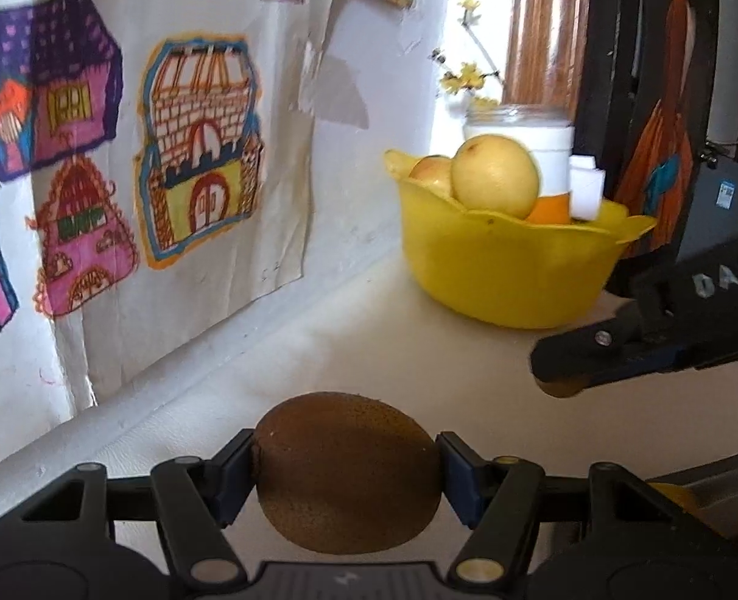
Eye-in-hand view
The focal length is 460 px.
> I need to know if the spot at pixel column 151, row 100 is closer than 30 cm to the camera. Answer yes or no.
yes
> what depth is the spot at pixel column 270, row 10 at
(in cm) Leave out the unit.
19.5
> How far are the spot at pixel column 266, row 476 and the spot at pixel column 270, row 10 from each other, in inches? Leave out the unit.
8.5
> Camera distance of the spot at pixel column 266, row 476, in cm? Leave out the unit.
11.8
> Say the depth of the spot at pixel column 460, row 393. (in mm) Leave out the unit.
258
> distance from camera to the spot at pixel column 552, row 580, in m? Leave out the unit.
0.051
